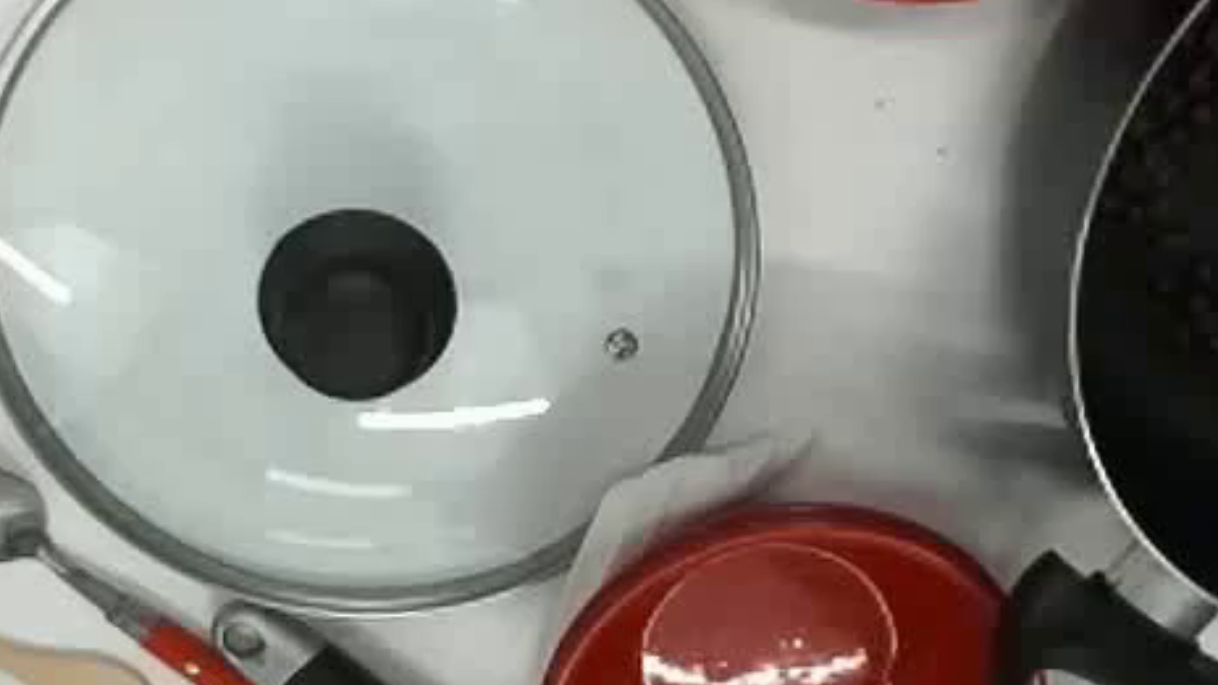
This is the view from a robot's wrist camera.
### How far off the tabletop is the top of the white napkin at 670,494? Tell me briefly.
The top of the white napkin at 670,494 is 0.018 m above the tabletop.

